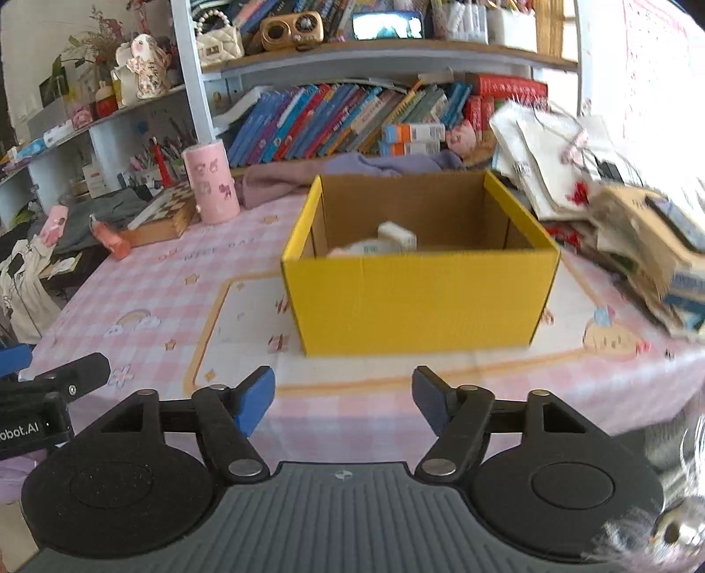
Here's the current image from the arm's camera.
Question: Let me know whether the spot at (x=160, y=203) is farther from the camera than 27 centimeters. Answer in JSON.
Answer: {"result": true}

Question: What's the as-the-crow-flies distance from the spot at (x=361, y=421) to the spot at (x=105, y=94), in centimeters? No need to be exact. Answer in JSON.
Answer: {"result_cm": 100}

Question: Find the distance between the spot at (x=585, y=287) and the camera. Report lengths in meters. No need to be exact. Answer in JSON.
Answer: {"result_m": 0.36}

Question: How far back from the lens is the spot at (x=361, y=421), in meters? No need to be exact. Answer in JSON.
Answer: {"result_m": 0.27}

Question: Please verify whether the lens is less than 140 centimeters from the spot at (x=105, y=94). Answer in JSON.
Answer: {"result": true}

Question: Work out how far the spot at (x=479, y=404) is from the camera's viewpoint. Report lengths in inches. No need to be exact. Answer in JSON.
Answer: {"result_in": 3}

